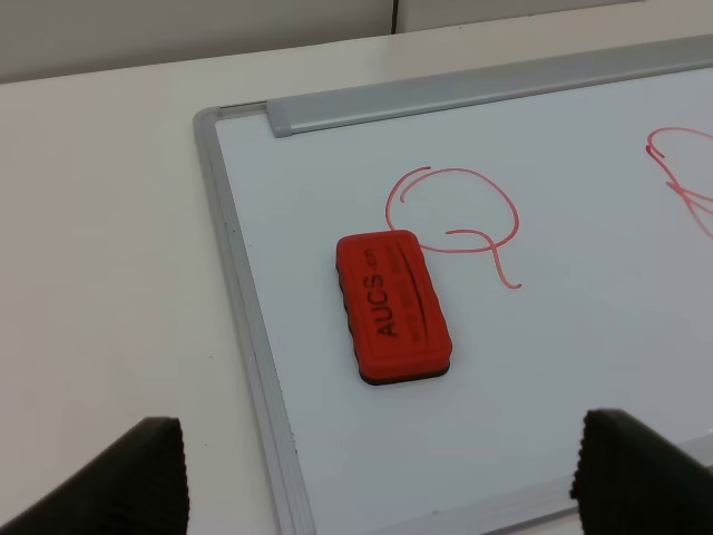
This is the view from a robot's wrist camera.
pixel (231, 230) observed depth (centimeters): 49.9
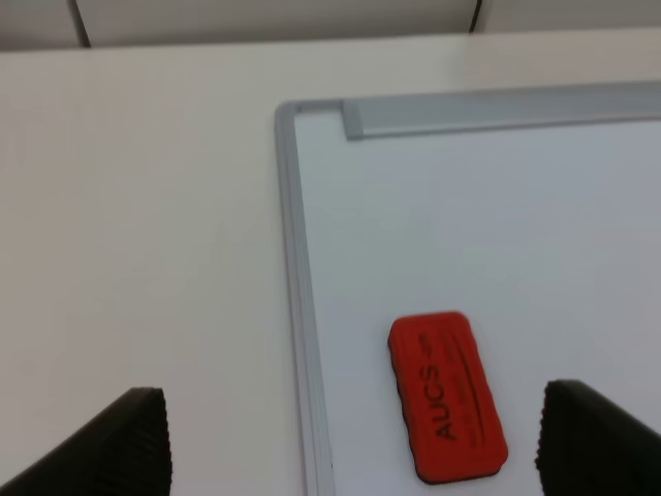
the eraser near (446, 397) observed depth (centimeters): 41.2
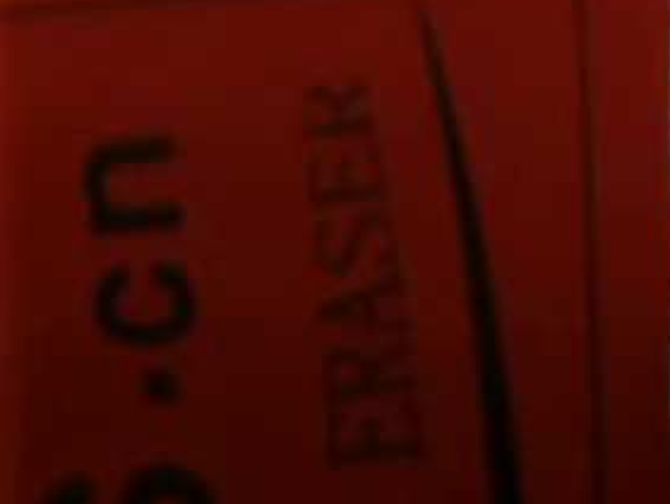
pixel (536, 133) observed depth (centimeters): 8.6
